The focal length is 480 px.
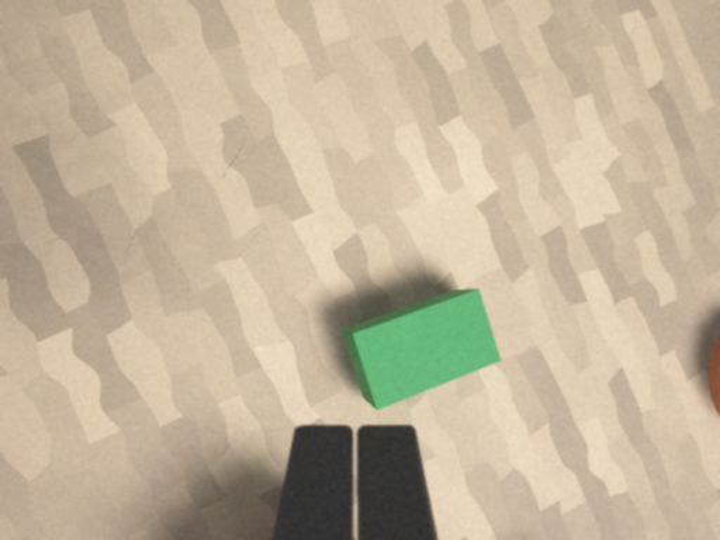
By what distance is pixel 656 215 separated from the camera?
23.4 cm

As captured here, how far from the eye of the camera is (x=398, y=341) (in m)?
0.178

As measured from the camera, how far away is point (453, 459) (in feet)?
0.668

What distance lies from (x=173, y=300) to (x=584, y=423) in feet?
0.607

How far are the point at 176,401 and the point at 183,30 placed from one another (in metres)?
0.141

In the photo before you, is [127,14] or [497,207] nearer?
[127,14]

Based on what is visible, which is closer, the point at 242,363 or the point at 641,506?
the point at 242,363

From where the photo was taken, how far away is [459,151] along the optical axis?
0.211 m

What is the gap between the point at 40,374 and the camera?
6.65 inches

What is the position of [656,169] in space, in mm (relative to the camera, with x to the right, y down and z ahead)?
(144, -49, 235)

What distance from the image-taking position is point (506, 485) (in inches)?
8.22

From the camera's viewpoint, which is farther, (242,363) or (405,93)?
(405,93)

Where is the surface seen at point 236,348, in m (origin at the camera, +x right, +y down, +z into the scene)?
(-0.047, 0.030, 0.185)

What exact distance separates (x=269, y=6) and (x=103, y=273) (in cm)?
12.3

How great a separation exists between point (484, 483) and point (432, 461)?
0.026 meters

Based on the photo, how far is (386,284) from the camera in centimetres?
20.0

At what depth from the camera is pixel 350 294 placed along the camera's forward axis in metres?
0.196
